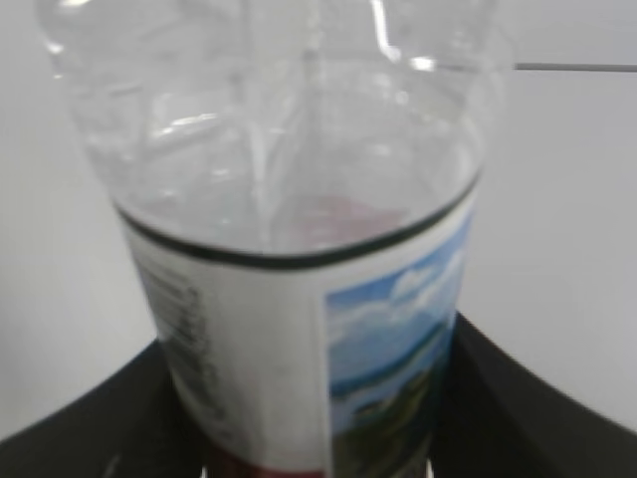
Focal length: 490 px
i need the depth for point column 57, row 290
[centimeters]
21.7 centimeters
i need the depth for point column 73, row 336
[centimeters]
22.8 centimeters
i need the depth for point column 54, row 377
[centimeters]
21.3 centimeters
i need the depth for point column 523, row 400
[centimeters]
7.3 centimeters
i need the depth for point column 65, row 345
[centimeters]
22.1 centimeters
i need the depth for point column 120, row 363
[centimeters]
27.3 centimeters
